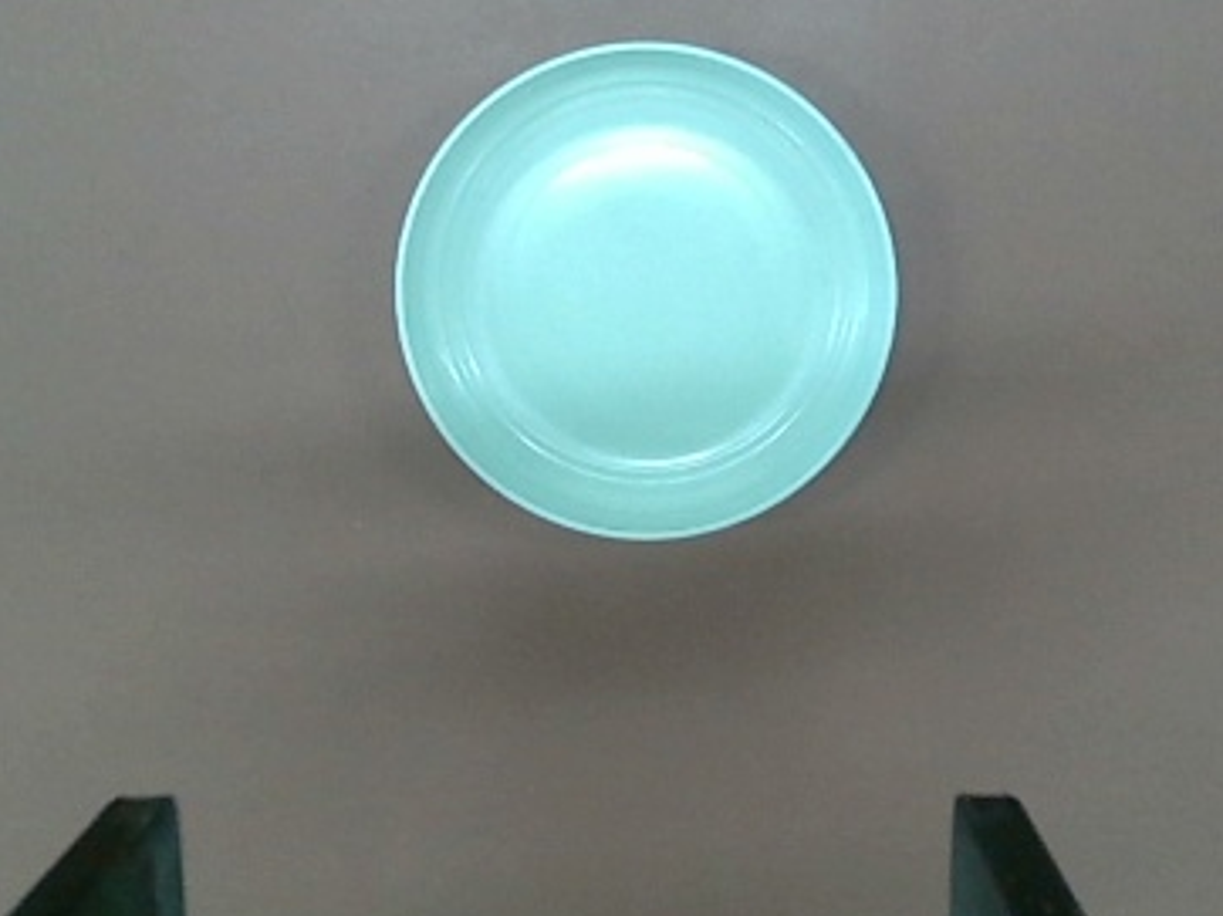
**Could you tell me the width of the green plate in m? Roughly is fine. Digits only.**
0.20

